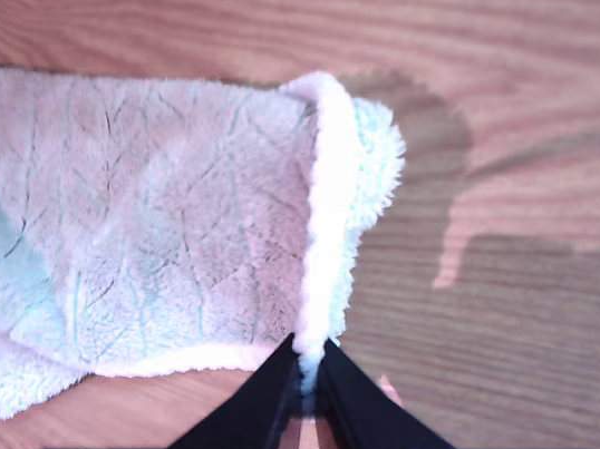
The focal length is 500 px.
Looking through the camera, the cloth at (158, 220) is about 17.1 centimeters away.
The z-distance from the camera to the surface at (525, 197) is 13.2 centimeters.
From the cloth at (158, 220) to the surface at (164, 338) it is 4.1 centimeters.
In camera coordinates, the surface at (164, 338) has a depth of 17.2 centimeters.
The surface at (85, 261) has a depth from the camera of 18.6 centimeters.
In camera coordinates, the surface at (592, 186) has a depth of 12.5 centimeters.
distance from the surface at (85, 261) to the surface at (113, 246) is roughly 1.5 centimeters
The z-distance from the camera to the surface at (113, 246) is 18.0 centimeters.
